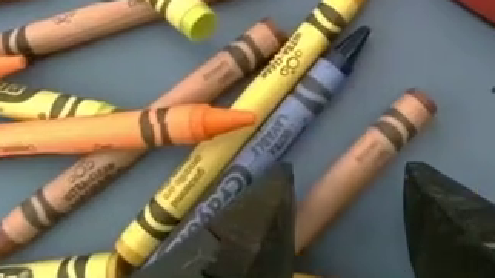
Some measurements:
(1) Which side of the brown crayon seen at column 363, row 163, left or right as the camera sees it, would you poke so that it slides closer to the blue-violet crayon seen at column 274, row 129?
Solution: right
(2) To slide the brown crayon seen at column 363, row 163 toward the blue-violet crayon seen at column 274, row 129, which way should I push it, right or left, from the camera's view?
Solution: left
